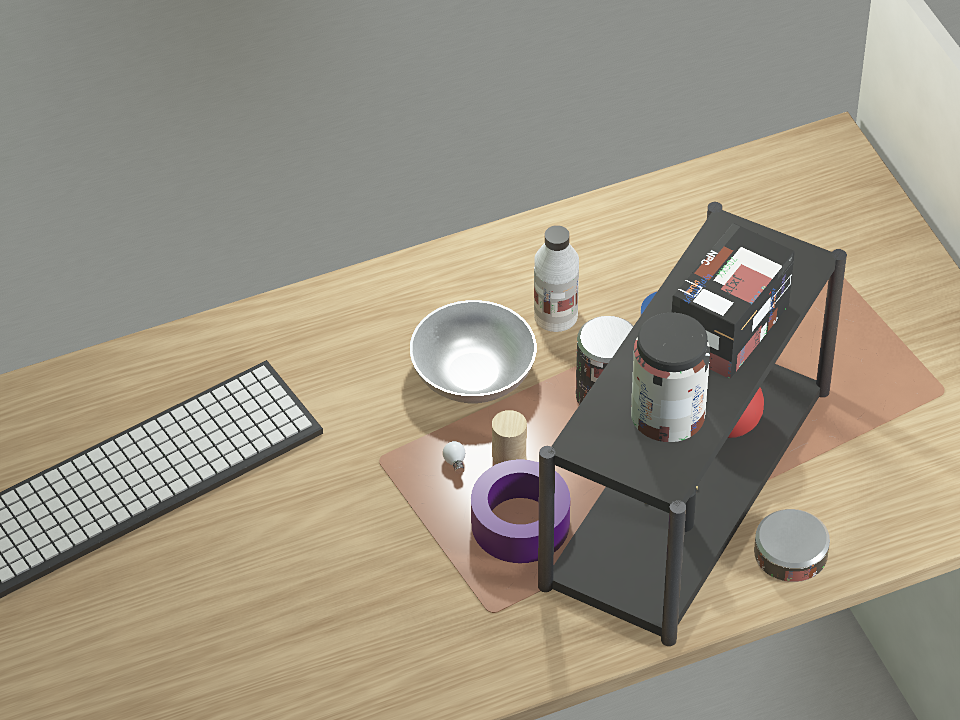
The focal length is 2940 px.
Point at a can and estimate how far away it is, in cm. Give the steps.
Location: (791, 545)
Opposite edges: (754, 545), (828, 545)
Apparent span = 828 - 754 = 74 px
Real span: about 8.4 cm
Depth = focal length * real span / apparent span = 2940 * 8.4 / 74 = 333.7 cm
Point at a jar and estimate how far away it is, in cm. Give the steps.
Location: (670, 377)
Opposite edges: (667, 441), (673, 313)
Apparent span = sqrt((673 - 667)^2 + (441 - 313)^2) = 128 px
Real span: about 14.4 cm
Depth = focal length * real span / apparent span = 2940 * 14.4 / 128 = 330.8 cm
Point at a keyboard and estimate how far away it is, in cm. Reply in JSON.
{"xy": [147, 472], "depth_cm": 346.4}
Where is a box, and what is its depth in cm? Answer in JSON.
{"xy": [737, 294], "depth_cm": 320.8}
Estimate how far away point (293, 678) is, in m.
3.292
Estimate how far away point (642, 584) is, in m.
3.349
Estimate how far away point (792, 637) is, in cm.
447.6
